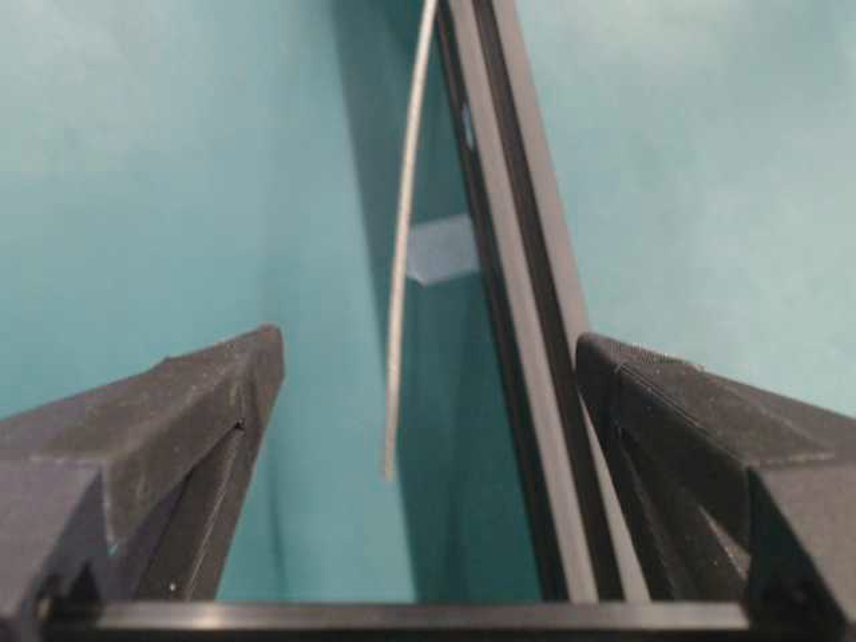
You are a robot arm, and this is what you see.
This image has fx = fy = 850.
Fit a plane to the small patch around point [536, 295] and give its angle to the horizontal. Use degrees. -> 20 degrees
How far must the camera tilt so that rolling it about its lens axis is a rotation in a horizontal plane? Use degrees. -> 24 degrees
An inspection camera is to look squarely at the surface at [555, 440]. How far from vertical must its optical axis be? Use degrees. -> 5 degrees
